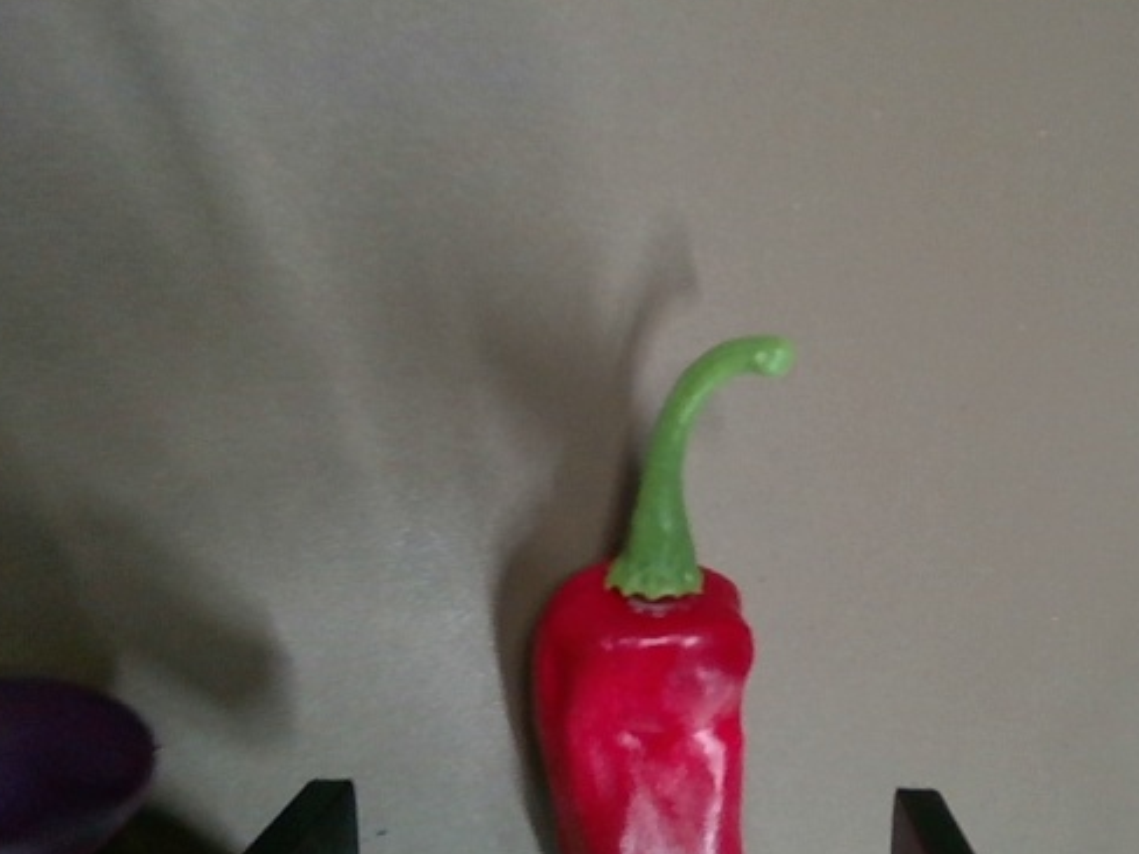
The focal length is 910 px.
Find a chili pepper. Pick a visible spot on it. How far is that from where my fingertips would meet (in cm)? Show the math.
Where the fingertips would meet: pixel (626, 841), depth ≈ 16.4 cm
Chili pepper: pixel (642, 635), depth ≈ 16.3 cm
Forward = object depth − fingertip depth = 16.3 − 16.4 = -0.1 cm
Right of the fingertips ≈ 0.3 cm
Down from the fingertips ≈ -3.8 cm
Straight-line distance = √(forward² + right² + down²) = √((-0.1)² + 0.3² + (-3.8)²) = 3.8 cm
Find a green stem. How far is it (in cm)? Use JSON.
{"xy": [658, 565], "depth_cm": 16.7}
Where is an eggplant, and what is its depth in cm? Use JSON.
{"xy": [38, 763], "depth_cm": 12.5}
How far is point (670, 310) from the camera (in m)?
0.169
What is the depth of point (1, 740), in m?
0.123
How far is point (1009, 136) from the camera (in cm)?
19.0
